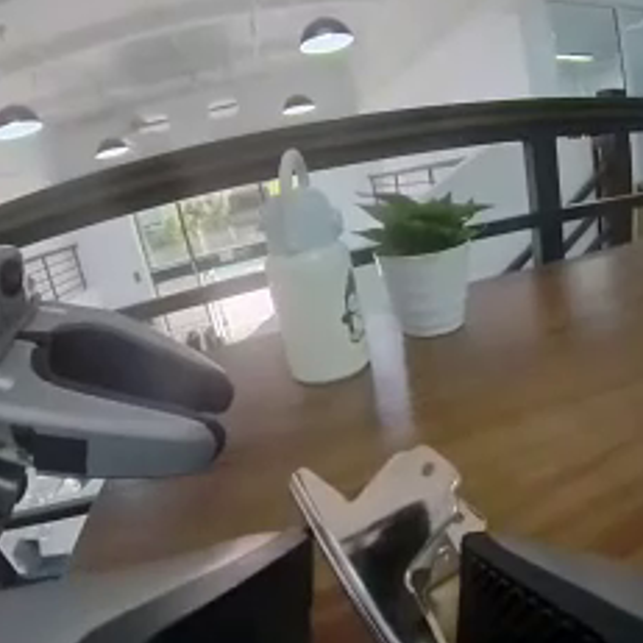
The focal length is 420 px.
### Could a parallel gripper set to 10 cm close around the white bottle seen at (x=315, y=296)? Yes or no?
yes

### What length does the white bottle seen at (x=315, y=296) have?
about 21.1 cm

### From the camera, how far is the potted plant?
about 42.3 cm

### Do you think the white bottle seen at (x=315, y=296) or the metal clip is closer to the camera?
the metal clip

